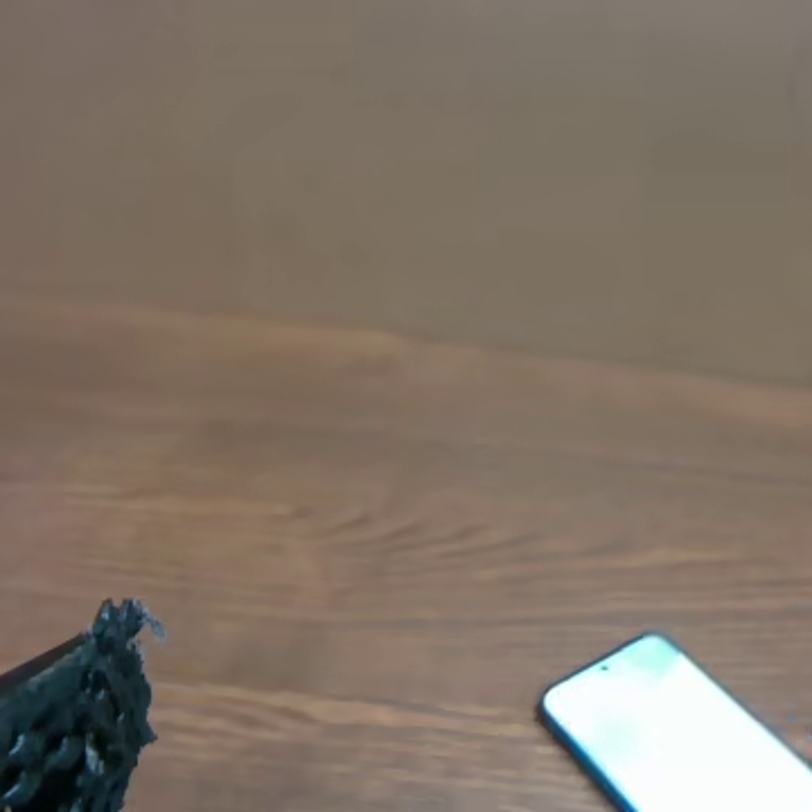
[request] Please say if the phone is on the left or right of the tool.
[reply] The phone? right.
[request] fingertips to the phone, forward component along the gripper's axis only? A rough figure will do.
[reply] Approx. 0.13 m.
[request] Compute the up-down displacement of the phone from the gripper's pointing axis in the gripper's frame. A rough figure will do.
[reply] Around 0.18 m down, I think.
